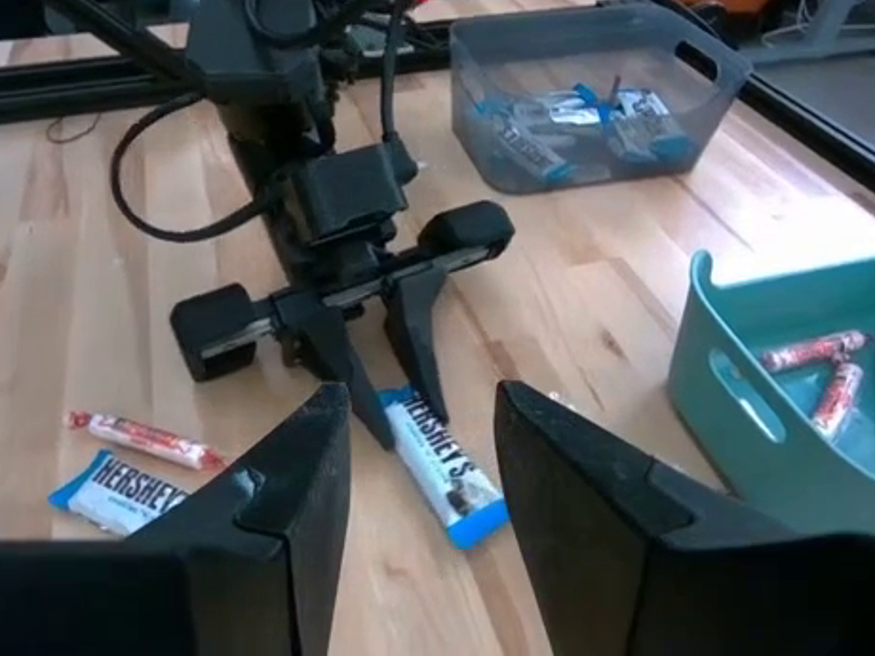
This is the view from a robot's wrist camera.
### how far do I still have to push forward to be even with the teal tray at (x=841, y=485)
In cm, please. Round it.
9 centimetres

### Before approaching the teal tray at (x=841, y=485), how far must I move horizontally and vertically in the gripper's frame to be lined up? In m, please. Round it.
0.16 metres to the right; 0.08 metres down

